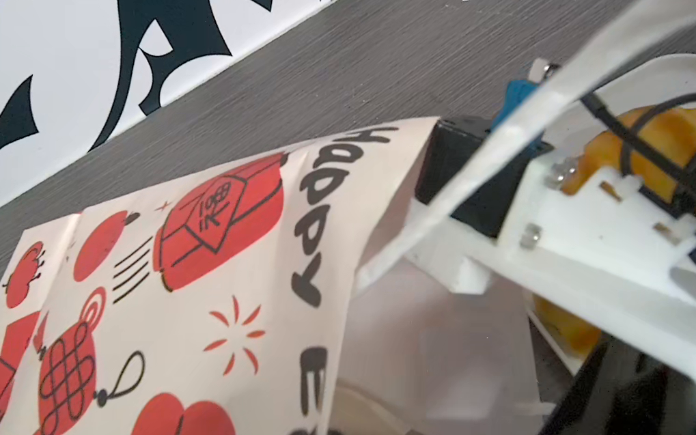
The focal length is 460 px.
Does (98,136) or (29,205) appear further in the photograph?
(98,136)

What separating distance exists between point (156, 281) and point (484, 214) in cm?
10.8

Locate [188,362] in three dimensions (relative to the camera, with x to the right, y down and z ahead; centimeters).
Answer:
(-4.4, 3.7, 12.4)

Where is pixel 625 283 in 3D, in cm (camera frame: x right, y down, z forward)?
(7.5, 1.7, 13.3)

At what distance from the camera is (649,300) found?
0.422 feet

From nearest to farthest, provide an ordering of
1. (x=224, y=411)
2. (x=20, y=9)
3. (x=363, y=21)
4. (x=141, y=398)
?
(x=224, y=411), (x=141, y=398), (x=20, y=9), (x=363, y=21)

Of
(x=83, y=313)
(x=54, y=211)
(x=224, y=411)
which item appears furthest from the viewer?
(x=54, y=211)

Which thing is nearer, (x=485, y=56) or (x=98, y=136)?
(x=485, y=56)

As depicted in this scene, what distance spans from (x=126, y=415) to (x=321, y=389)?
2.92 inches

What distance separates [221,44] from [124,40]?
104 mm

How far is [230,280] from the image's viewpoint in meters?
0.129

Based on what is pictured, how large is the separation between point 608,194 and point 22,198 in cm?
52.0

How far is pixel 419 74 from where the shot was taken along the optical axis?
0.423 m

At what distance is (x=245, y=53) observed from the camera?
1.710 feet

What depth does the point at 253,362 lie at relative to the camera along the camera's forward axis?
110 mm

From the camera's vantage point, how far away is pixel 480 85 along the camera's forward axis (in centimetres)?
40.2

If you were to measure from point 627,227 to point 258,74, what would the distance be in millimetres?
405

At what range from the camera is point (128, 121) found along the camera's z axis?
0.499 meters

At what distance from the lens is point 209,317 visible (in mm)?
127

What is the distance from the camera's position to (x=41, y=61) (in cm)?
41.5

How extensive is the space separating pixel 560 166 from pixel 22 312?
0.831ft

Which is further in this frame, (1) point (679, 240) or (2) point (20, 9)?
(2) point (20, 9)

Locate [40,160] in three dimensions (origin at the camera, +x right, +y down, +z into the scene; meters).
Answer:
(-0.337, -0.059, 0.472)
